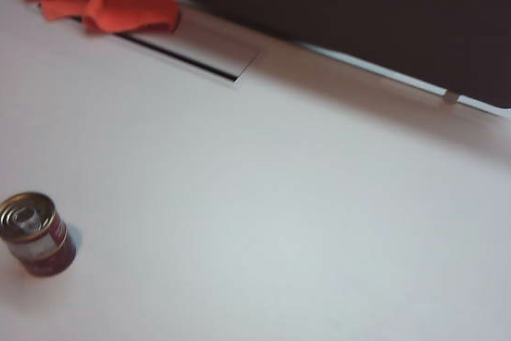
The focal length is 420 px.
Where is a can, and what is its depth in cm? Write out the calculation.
Pixel: (28, 222)
Edges: (9, 197), (63, 269)
Size in the image = sqrt((63 - 9)^2 + (269 - 197)^2) = 90 px
True size ≈ 8.8 cm
Depth = focal length * true size / size in the image = 420 * 8.8 / 90 = 41.1 cm
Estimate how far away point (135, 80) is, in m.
0.63
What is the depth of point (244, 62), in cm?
68.5
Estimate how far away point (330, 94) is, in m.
0.67
